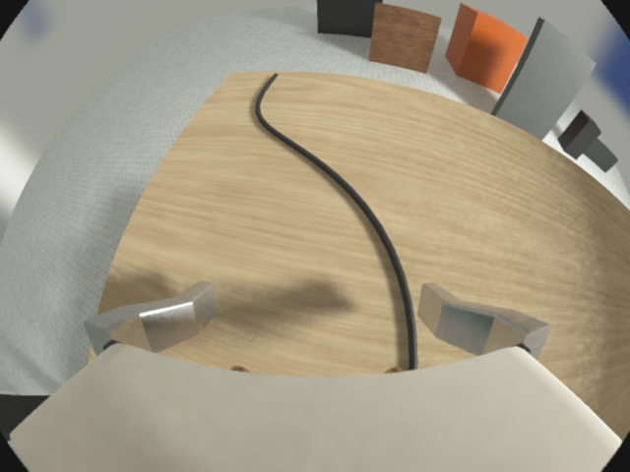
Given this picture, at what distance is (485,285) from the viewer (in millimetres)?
136

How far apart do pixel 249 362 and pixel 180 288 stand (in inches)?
2.81

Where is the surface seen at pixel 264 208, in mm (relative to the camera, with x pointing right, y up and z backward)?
(-37, 20, -166)

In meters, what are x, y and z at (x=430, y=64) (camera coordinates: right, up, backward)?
(1.046, 1.553, -1.491)

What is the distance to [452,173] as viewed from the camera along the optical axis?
17.6 centimetres

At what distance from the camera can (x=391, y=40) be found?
1.22 meters

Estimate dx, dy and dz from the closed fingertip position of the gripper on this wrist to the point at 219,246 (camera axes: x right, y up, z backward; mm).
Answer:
(-70, 26, -45)

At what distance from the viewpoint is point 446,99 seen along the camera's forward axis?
0.22 m

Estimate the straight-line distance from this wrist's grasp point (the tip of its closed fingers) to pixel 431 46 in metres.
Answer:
1.99

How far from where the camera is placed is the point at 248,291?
0.466 feet

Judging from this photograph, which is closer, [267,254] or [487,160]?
[267,254]

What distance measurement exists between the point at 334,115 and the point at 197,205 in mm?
153

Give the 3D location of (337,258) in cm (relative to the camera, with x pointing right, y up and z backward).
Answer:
(1.4, -1.4, -14.9)

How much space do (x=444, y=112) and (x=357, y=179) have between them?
0.16 metres

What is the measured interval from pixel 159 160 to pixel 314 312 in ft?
4.56

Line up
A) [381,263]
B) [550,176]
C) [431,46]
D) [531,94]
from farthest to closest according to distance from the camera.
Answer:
[431,46] > [531,94] > [550,176] > [381,263]

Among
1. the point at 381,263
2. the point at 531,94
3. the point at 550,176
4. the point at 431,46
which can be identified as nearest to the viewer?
the point at 381,263

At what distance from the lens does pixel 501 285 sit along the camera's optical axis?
0.14m

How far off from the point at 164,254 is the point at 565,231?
1.314 ft

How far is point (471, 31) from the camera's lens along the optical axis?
100.8cm

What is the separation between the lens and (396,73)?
4.494ft

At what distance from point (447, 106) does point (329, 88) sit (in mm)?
146

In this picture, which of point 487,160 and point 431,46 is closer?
point 487,160

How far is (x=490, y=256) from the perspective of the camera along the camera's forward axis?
144 millimetres

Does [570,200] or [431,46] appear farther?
[431,46]

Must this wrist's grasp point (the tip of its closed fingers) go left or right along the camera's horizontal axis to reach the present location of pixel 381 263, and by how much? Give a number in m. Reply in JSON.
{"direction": "right", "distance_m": 0.043}
